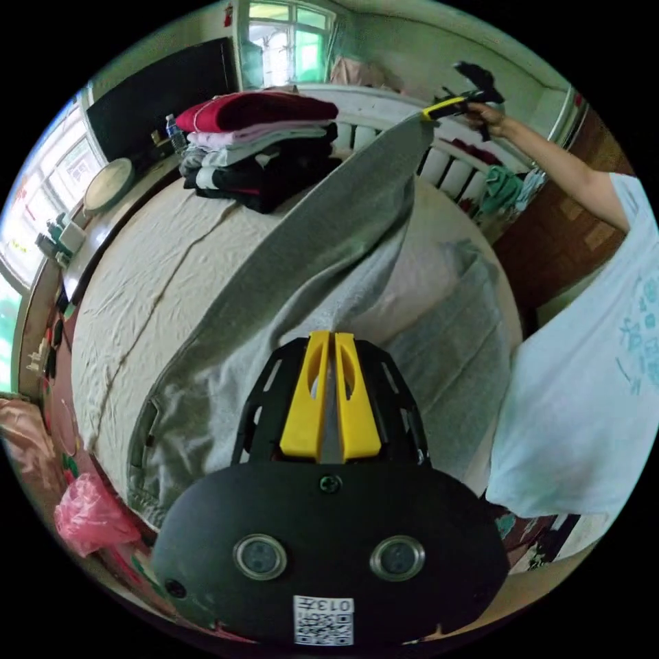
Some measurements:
**Question:** Which lies at a shorter distance from the camera: the spot at (x=454, y=244) or the spot at (x=405, y=367)?
[A] the spot at (x=454, y=244)
[B] the spot at (x=405, y=367)
**Answer:** B

**Question:** How far is it from the spot at (x=227, y=246) over to the spot at (x=449, y=441)?
[A] 54.6 centimetres
[B] 26.5 centimetres
[C] 38.0 centimetres
**Answer:** A

**Question:** Between the spot at (x=454, y=244) and the spot at (x=433, y=380), how far is it?
[A] 66.4 centimetres
[B] 32.0 centimetres
**Answer:** B

**Question:** what is distance of the spot at (x=433, y=380) to the camera
[A] 27.1 centimetres
[B] 12.4 centimetres
**Answer:** A

**Question:** Quick one: the spot at (x=449, y=441) nearer the lens than the spot at (x=227, y=246)?
[A] No
[B] Yes
**Answer:** B

**Question:** What is the depth value of the spot at (x=218, y=391)?
[A] 26.3 centimetres
[B] 12.7 centimetres
**Answer:** A

**Question:** Give me the range from the camera to the spot at (x=220, y=227).
[A] 36.1 centimetres
[B] 17.9 centimetres
[C] 4.4 centimetres
[D] 8.8 centimetres
**Answer:** A

